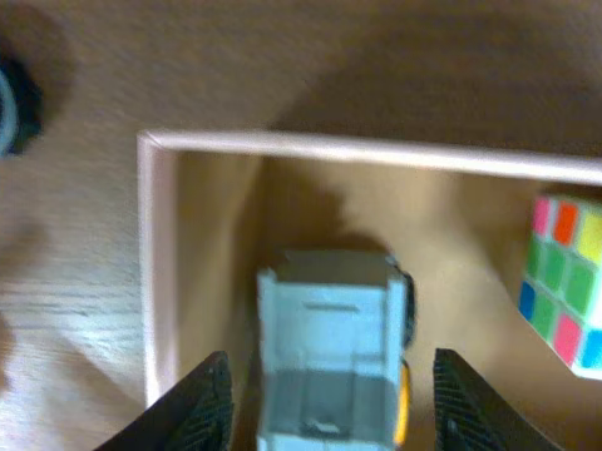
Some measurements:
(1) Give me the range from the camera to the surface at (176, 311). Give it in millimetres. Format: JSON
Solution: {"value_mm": 113}
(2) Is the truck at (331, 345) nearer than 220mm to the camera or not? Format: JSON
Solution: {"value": true}
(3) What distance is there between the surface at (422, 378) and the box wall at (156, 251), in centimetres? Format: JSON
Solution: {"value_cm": 16.0}
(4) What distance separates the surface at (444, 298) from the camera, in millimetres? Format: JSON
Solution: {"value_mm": 193}
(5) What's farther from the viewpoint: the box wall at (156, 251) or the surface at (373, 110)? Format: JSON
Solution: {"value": "surface at (373, 110)"}
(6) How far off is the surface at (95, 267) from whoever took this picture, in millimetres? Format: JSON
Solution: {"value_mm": 220}
